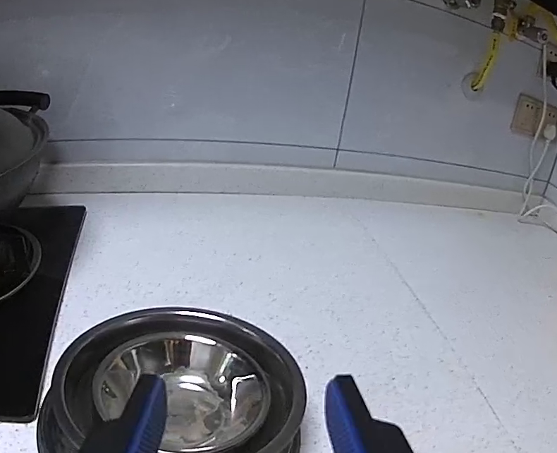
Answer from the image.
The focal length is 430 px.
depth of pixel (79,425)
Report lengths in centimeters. It's roughly 22.9 cm from the lens.
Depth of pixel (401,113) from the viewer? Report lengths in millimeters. Roughly 746 mm.
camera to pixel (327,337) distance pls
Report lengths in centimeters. 44.5 cm.
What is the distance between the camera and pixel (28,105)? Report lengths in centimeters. 52.5 cm.
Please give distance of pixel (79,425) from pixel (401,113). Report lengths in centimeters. My estimate is 70.4 cm.
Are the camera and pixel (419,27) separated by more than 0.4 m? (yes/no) yes
